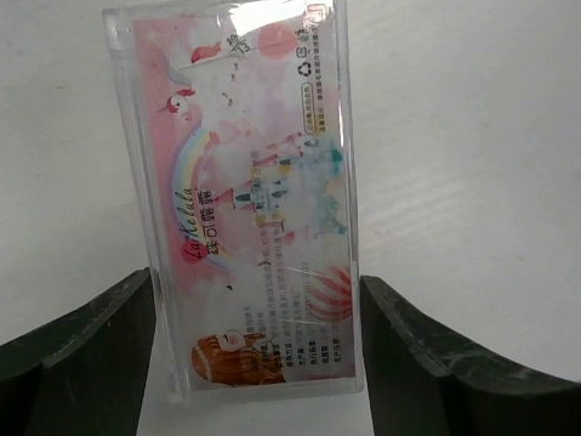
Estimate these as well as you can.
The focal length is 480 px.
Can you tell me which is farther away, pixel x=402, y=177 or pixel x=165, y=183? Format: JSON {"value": "pixel x=402, y=177"}
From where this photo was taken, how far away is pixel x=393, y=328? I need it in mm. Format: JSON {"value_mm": 101}
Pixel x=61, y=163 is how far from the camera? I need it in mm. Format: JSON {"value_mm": 155}
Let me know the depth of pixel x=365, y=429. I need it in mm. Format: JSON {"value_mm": 179}
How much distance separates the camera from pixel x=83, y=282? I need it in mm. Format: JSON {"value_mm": 162}
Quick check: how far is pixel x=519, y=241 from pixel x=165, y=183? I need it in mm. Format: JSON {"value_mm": 124}
